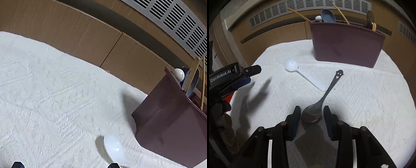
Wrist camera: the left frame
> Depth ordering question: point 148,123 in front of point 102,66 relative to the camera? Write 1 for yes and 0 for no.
1
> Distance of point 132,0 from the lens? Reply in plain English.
I'd estimate 28.8cm.
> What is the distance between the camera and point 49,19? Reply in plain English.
That's 29.0cm.
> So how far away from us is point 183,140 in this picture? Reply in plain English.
It's 23.9cm away.
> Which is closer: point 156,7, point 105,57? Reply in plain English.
Point 156,7, it seems.
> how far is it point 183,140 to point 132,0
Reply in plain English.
Straight line: 25.1cm.
